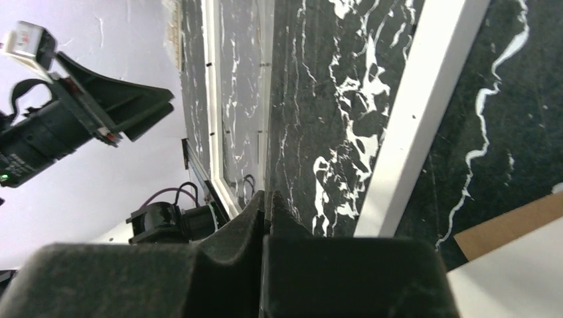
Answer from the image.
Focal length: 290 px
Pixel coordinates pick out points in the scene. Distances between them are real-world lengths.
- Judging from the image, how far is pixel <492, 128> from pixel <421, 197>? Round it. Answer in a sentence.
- The estimated distance from pixel <421, 197> to pixel <492, 128> is 0.05 m.
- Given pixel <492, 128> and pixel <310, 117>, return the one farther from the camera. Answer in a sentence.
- In this photo, of pixel <492, 128> and pixel <310, 117>, the more distant one is pixel <310, 117>.
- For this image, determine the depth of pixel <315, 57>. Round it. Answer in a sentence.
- The range from the camera to pixel <315, 57> is 0.20 m.
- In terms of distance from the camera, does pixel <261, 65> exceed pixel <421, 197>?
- Yep.
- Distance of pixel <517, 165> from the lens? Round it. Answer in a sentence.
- The range from the camera to pixel <517, 165> is 0.10 m.
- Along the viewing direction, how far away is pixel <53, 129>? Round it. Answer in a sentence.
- The camera sees pixel <53, 129> at a depth of 0.31 m.
